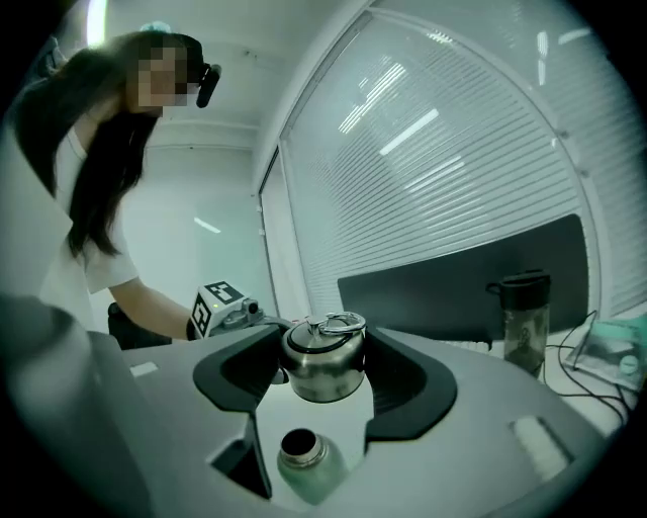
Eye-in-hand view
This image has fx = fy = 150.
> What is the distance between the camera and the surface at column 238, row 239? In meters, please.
1.669
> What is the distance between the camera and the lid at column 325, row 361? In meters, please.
0.069
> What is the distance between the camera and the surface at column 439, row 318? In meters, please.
0.335
